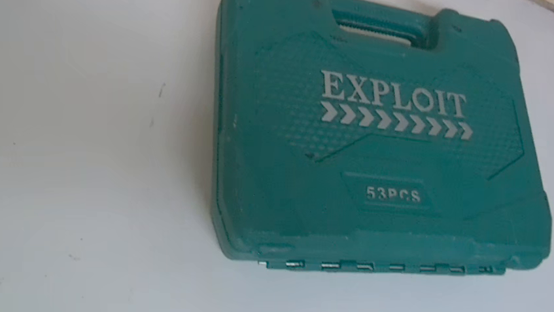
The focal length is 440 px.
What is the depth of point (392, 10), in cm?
35.6
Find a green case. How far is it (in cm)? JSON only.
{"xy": [377, 168], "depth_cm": 28.7}
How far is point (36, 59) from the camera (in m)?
0.295
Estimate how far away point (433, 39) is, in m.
0.349
